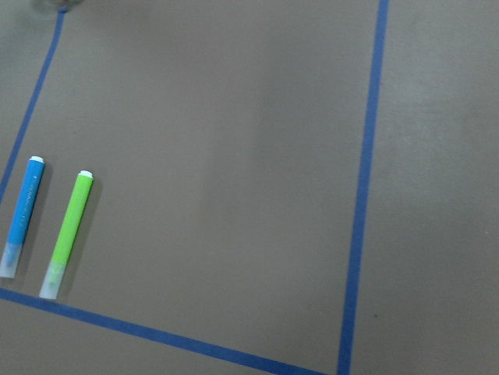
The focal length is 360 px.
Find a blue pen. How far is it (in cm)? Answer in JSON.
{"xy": [35, 167], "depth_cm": 39.8}
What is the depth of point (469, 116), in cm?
32.6
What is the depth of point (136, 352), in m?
0.327
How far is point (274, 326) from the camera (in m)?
0.309
